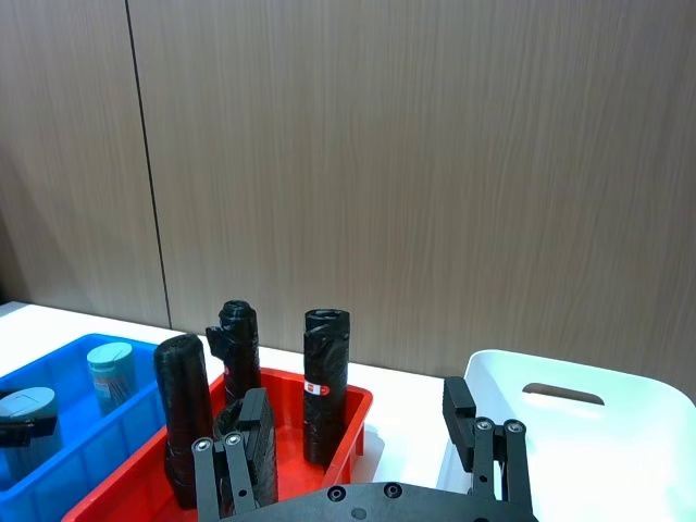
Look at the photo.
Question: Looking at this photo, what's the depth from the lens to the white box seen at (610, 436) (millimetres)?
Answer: 433

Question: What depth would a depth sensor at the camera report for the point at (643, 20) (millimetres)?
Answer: 428

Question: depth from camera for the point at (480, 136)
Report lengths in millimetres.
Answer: 506

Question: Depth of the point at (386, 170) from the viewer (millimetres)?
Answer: 552

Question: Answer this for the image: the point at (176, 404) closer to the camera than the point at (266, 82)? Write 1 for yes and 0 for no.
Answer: 1

